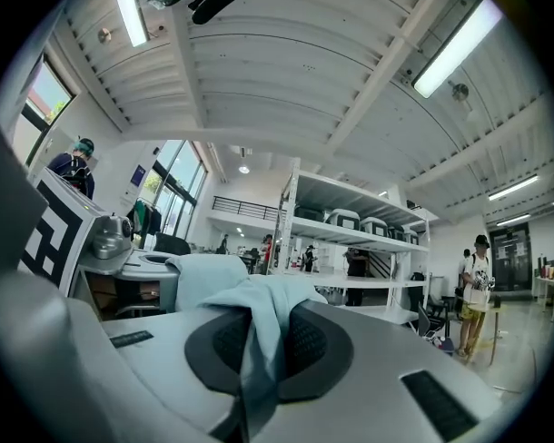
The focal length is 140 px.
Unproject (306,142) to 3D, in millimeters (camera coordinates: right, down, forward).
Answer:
(432, -1162, 1822)

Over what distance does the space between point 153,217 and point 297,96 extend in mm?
3998

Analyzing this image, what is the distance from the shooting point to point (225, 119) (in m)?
1.665

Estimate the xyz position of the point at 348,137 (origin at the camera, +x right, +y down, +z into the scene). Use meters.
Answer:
(1.030, -1.217, 1.677)

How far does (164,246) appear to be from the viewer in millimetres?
712

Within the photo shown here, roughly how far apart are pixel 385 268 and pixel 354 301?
3.149 m

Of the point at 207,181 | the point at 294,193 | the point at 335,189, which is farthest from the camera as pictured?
the point at 207,181

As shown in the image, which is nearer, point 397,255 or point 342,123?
point 342,123

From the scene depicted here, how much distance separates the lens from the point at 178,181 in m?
4.240

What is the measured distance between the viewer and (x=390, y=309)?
4.458 ft

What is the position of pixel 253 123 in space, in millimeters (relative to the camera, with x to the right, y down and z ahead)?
(-332, -1414, 1728)

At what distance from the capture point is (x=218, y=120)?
1681 mm

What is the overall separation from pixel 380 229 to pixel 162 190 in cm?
530.5

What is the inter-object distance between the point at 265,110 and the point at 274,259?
1878 millimetres

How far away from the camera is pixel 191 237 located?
5426mm

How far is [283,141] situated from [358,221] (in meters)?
1.424

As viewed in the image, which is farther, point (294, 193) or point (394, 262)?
point (394, 262)

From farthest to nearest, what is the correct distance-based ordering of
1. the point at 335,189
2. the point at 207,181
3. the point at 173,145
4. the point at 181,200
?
the point at 207,181 → the point at 181,200 → the point at 173,145 → the point at 335,189

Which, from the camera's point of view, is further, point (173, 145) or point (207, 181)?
point (207, 181)

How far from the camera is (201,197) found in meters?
5.930

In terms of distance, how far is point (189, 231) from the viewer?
548.3cm

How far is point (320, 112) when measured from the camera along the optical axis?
4.655 feet

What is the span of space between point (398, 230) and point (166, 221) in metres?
5.952
